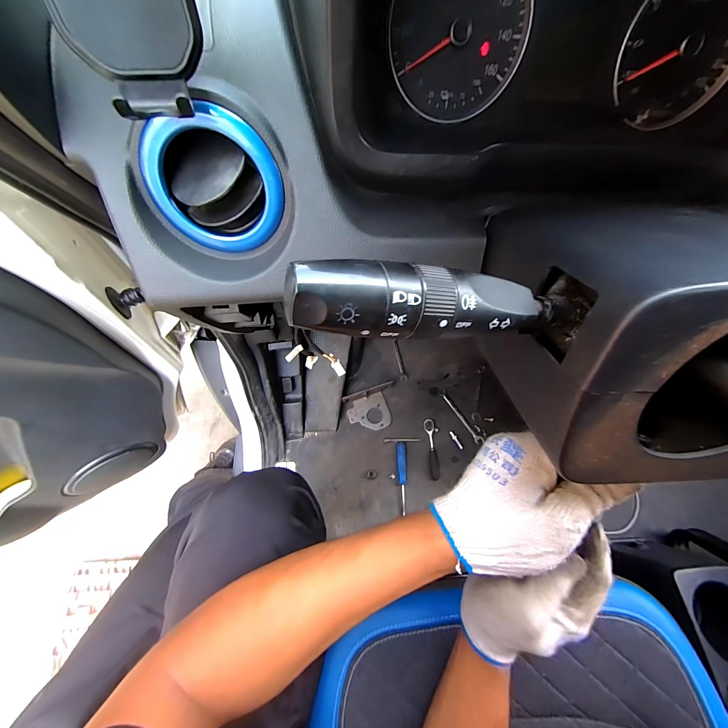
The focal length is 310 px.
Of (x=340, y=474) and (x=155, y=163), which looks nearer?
(x=155, y=163)

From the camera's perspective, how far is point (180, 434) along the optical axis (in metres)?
1.36

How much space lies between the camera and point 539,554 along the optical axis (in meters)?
0.21

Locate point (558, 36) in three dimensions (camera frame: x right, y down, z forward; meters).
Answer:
(0.143, -0.241, 0.227)

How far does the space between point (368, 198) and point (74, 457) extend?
2.020 ft

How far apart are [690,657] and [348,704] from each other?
41.4cm

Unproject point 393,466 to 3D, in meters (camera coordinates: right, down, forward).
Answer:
(0.074, 0.259, 0.775)

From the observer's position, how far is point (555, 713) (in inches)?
14.07

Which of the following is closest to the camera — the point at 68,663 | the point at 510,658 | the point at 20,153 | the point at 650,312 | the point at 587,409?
the point at 650,312

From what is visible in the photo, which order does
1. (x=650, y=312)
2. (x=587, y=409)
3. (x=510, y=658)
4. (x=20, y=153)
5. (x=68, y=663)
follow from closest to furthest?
(x=650, y=312) < (x=587, y=409) < (x=20, y=153) < (x=510, y=658) < (x=68, y=663)

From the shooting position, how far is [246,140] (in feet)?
0.58

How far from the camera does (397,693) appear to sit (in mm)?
346

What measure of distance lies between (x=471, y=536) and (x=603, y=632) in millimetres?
334

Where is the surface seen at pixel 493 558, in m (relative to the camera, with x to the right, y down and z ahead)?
(0.092, 0.139, 0.219)

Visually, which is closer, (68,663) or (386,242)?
(386,242)

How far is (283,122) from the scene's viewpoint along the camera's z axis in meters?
0.18

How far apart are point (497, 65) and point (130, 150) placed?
0.872ft

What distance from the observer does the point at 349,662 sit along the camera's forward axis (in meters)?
0.35

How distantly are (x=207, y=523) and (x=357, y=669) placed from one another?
0.24 meters

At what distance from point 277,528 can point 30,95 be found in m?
0.36

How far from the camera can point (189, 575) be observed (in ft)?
1.05

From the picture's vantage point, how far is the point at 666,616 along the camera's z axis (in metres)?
0.39

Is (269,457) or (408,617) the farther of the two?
(269,457)
